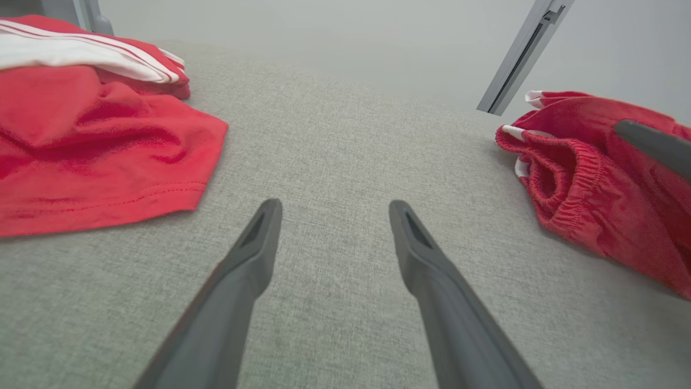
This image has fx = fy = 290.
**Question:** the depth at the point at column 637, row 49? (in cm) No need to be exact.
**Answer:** About 56 centimeters.

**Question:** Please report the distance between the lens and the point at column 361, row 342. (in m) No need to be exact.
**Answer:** About 0.14 meters.

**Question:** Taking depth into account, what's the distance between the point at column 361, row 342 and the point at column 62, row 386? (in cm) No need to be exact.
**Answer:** About 13 centimeters.

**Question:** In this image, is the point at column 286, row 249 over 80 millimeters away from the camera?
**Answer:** Yes.

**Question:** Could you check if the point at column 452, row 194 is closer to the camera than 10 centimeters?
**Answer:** No.

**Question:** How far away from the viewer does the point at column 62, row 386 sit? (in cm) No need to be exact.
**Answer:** About 11 centimeters.

